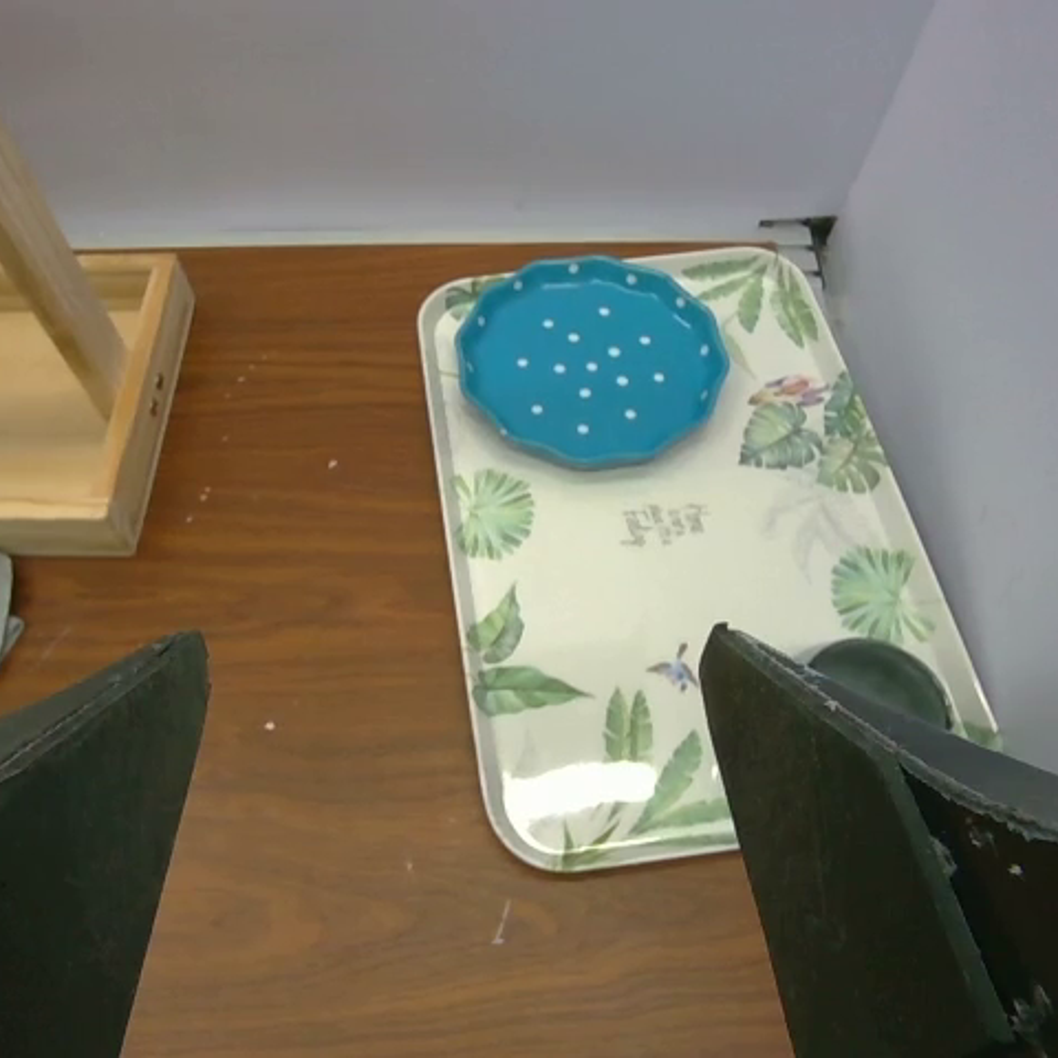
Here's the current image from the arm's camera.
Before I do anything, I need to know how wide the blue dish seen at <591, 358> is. 19.4 cm
